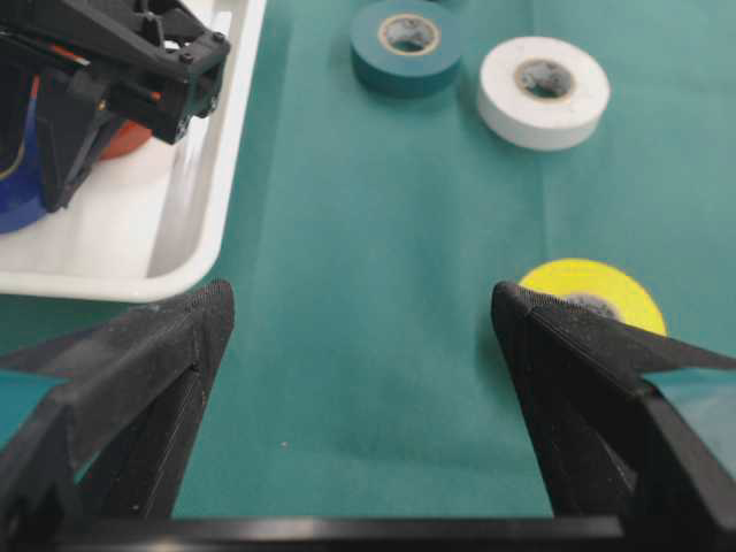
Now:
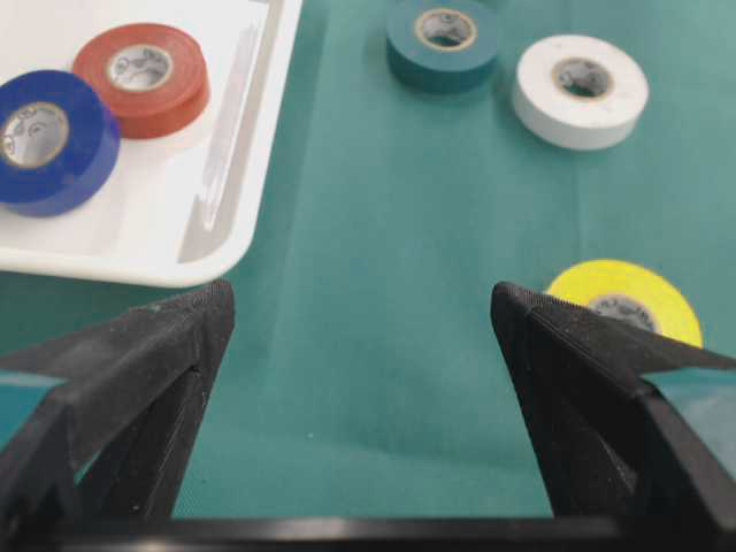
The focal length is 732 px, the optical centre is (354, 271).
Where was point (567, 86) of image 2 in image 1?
[530, 88]
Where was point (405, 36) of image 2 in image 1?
[369, 43]
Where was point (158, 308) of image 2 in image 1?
on the gripper
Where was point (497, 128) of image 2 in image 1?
[462, 131]
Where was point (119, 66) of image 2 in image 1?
hidden
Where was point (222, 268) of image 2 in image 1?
[190, 279]
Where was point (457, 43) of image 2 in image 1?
[420, 47]
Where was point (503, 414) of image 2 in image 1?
[474, 415]
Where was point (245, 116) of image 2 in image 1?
[210, 127]
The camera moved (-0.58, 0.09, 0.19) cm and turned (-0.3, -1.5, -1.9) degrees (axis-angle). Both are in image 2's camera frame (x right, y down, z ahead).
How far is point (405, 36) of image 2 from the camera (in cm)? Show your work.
Match in image 1: (369, 43)
Lens distortion: small
Without the rotation = (369, 43) rotated by (0.3, 1.5, 1.9) degrees = (396, 39)
Parallax in x = 396 - 405 = -9 px, too small to triangulate
Estimated depth ≈ 43.5 cm
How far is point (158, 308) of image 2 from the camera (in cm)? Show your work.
Match in image 1: it moves with the camera, so can't triangulate
Estimated depth ≈ 13.7 cm
